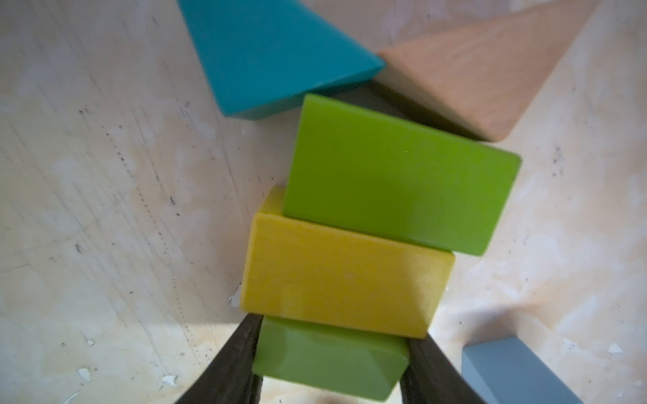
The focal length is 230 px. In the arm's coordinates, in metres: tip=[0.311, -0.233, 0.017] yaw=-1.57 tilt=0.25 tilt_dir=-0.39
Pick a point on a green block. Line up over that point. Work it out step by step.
Green block: at (328, 357)
Going straight down, the gripper lands at: (326, 321)
Offset right in the picture ≈ -0.001 m
Offset up in the picture ≈ 0.008 m (measured in the arm's xy plane; from this camera angle, the point appears below the landing spot)
Picture right, in the arm's axes = (cos(yaw), sin(yaw)) = (cos(-1.57), sin(-1.57)) = (0.001, -1.000)
Picture up, in the arm's axes = (-sin(yaw), cos(yaw)) = (1.000, 0.001)
Move = offset right * picture right + offset up * picture up = -0.001 * (0.001, -1.000) + 0.008 * (1.000, 0.001) = (0.008, 0.001) m
Goal = tip + move = (0.311, -0.233) + (0.008, 0.001) = (0.319, -0.232) m
Distance to move = sqrt(0.008^2 + 0.001^2) = 0.008 m
Lined up to begin with (within 0.02 m)? 0.008 < 0.02, so yes
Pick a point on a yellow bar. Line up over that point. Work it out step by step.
Yellow bar: at (345, 275)
Going straight down, the gripper lands at: (326, 321)
Offset right in the picture ≈ 0.003 m
Offset up in the picture ≈ 0.036 m
Picture right, in the arm's axes = (cos(yaw), sin(yaw)) = (cos(-1.57), sin(-1.57)) = (0.001, -1.000)
Picture up, in the arm's axes = (-sin(yaw), cos(yaw)) = (1.000, 0.001)
Move = offset right * picture right + offset up * picture up = 0.003 * (0.001, -1.000) + 0.036 * (1.000, 0.001) = (0.036, -0.003) m
Goal = tip + move = (0.311, -0.233) + (0.036, -0.003) = (0.347, -0.236) m
Distance to move = sqrt(0.036^2 + (-0.003)^2) = 0.036 m
Lined up to begin with (within 0.02 m)? 0.036 >= 0.02, so no
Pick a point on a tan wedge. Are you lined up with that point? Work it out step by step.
Tan wedge: at (489, 70)
Going straight down, the gripper lands at: (326, 321)
Offset right in the picture ≈ 0.039 m
Offset up in the picture ≈ 0.086 m
Picture right, in the arm's axes = (cos(yaw), sin(yaw)) = (cos(-1.57), sin(-1.57)) = (0.001, -1.000)
Picture up, in the arm's axes = (-sin(yaw), cos(yaw)) = (1.000, 0.001)
Move = offset right * picture right + offset up * picture up = 0.039 * (0.001, -1.000) + 0.086 * (1.000, 0.001) = (0.086, -0.039) m
Goal = tip + move = (0.311, -0.233) + (0.086, -0.039) = (0.397, -0.272) m
Distance to move = sqrt(0.086^2 + (-0.039)^2) = 0.094 m
Lined up (within 0.02 m)? 0.094 >= 0.02, so no
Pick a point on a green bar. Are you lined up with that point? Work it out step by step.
Green bar: at (396, 178)
Going straight down, the gripper lands at: (326, 321)
Offset right in the picture ≈ 0.015 m
Offset up in the picture ≈ 0.062 m
Picture right, in the arm's axes = (cos(yaw), sin(yaw)) = (cos(-1.57), sin(-1.57)) = (0.001, -1.000)
Picture up, in the arm's axes = (-sin(yaw), cos(yaw)) = (1.000, 0.001)
Move = offset right * picture right + offset up * picture up = 0.015 * (0.001, -1.000) + 0.062 * (1.000, 0.001) = (0.062, -0.015) m
Goal = tip + move = (0.311, -0.233) + (0.062, -0.015) = (0.373, -0.248) m
Distance to move = sqrt(0.062^2 + (-0.015)^2) = 0.064 m
Lined up (within 0.02 m)? 0.064 >= 0.02, so no
